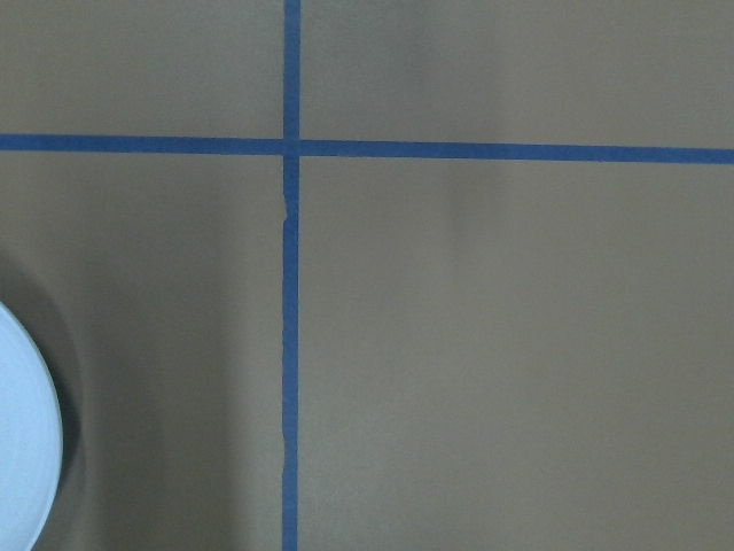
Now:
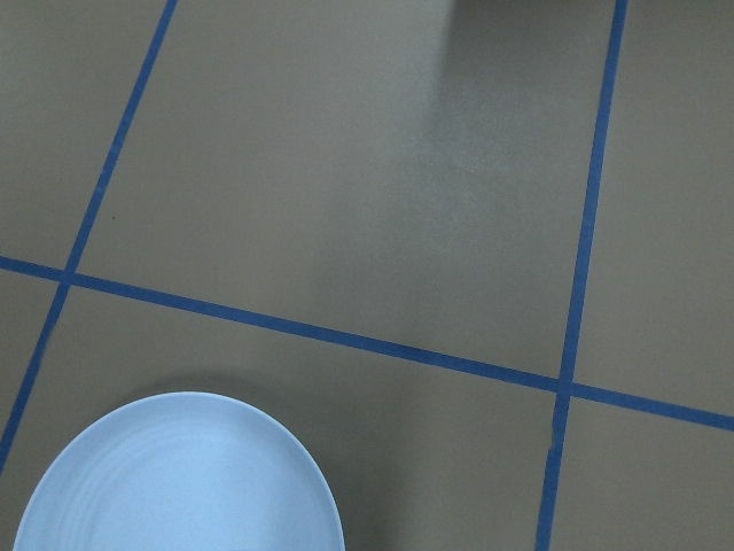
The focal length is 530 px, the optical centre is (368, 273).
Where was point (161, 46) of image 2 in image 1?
out of view
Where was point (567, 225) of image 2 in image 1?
out of view
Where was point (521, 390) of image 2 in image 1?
[241, 161]
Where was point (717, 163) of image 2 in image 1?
out of view
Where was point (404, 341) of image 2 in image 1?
[87, 129]
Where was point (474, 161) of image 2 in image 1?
out of view
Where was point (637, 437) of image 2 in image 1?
[379, 188]
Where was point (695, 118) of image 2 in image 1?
out of view
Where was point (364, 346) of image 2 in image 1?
[38, 145]
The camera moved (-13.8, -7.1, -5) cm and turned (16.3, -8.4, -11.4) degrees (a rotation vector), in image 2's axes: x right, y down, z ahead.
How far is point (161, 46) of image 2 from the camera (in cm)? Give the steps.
In image 1: out of view, so can't triangulate
Estimated depth ~ 48.4 cm
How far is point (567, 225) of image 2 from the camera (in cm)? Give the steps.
In image 1: out of view, so can't triangulate
Estimated depth ~ 42.5 cm
